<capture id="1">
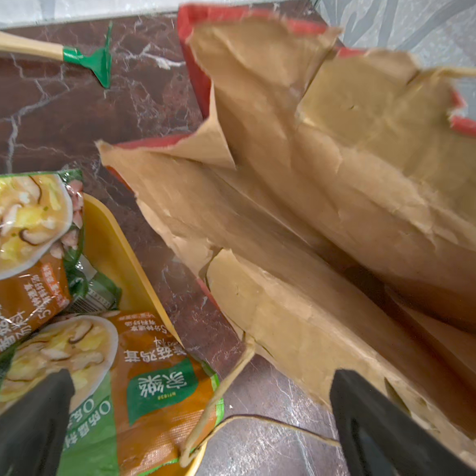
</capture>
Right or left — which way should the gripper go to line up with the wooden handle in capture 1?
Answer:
Left.
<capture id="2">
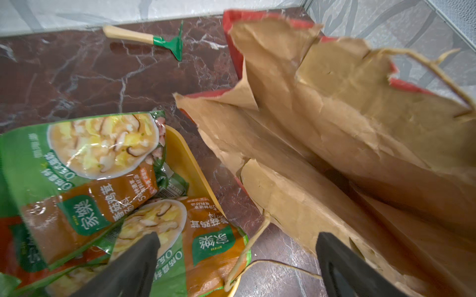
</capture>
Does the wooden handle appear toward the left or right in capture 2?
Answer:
Left.
